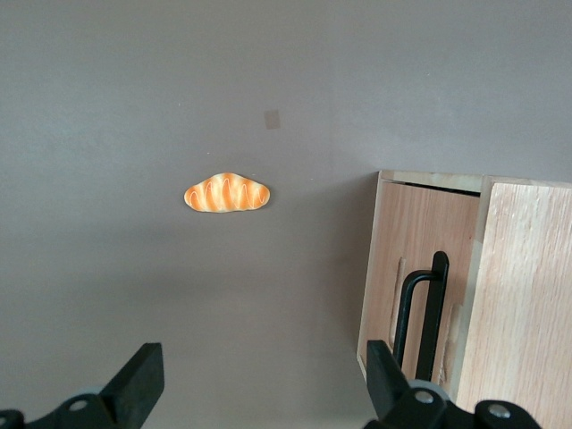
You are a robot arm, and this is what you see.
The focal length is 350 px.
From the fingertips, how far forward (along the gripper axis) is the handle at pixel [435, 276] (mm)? roughly 162 millimetres
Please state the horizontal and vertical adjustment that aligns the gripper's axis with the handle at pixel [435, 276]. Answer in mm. right 153 millimetres and down 29 millimetres
